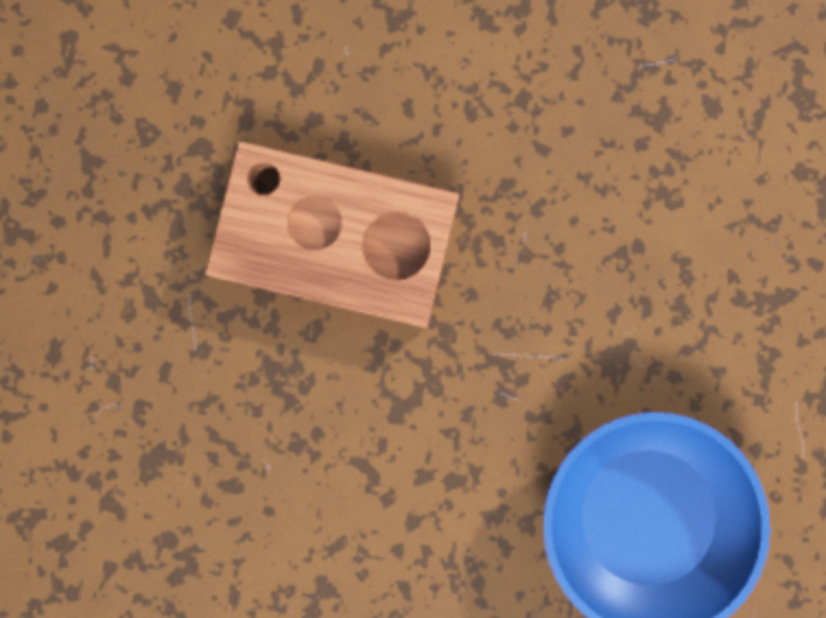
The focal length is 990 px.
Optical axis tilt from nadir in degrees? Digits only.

3

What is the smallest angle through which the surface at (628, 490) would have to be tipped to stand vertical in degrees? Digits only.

90

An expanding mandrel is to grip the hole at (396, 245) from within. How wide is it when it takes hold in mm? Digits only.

31

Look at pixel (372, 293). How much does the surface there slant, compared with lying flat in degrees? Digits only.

0

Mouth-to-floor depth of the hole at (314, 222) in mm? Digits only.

6

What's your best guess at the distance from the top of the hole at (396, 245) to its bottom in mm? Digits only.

10

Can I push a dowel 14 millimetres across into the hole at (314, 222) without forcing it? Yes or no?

yes

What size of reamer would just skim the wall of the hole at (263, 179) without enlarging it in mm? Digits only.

15

